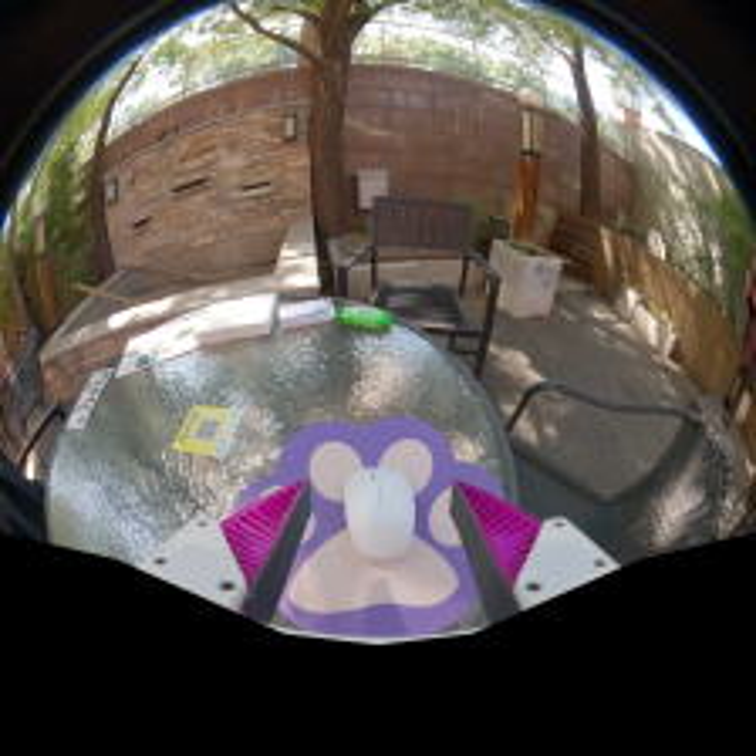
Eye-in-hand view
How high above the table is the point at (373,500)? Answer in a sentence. Its height is 2.0 inches.
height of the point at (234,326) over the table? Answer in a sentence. Its height is 1.0 inches.
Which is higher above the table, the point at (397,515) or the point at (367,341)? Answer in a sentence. The point at (397,515) is higher.
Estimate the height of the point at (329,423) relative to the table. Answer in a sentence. Its height is 0.0 inches.
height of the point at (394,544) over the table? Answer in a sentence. It's 1.3 inches up.
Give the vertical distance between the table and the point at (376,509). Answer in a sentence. It's 2.0 inches up.
